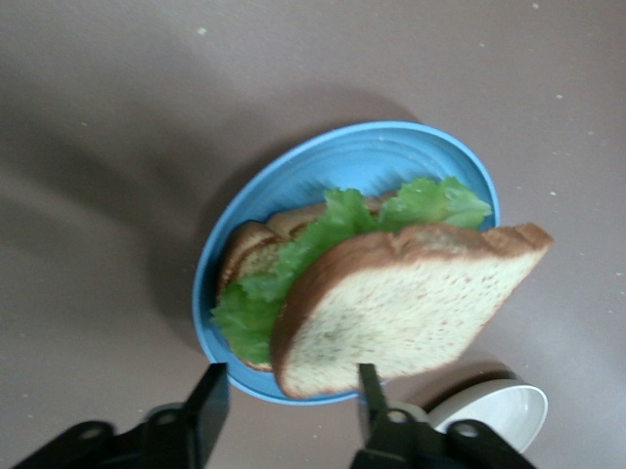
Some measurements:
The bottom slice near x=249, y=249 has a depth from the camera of 19.1 cm.
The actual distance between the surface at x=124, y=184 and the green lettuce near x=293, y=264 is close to 9.0 cm.
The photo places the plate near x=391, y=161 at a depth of 21.6 cm.
